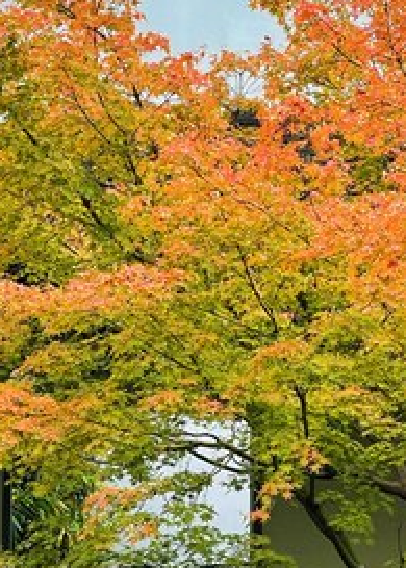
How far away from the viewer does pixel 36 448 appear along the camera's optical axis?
7.31 metres

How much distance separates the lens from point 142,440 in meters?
7.52

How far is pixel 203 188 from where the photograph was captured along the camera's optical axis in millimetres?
6927

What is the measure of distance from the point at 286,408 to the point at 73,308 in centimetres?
104

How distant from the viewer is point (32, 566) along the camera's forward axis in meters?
8.51

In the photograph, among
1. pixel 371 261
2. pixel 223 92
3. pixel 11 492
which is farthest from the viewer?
pixel 11 492

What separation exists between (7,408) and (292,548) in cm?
471

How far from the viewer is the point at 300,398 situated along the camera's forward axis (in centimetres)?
728

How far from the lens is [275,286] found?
710 centimetres

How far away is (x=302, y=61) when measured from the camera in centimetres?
878

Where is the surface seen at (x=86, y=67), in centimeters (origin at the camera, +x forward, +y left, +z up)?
(735, 47, 87)

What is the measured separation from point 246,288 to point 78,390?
3.20 ft

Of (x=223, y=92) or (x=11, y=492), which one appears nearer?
(x=223, y=92)

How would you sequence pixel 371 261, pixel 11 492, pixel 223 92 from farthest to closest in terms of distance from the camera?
1. pixel 11 492
2. pixel 223 92
3. pixel 371 261

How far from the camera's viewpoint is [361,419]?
7.79 m

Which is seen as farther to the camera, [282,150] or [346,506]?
[346,506]

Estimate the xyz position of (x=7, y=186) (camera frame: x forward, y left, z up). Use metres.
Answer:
(7.65, 0.82, 0.41)

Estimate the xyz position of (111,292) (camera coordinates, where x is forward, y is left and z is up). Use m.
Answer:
(6.94, 0.35, -0.03)

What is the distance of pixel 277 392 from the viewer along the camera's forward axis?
7140mm

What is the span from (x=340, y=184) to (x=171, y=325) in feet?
3.27

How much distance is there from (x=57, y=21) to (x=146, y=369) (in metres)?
1.46

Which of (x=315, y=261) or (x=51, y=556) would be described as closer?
(x=315, y=261)

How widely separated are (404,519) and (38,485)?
411 centimetres
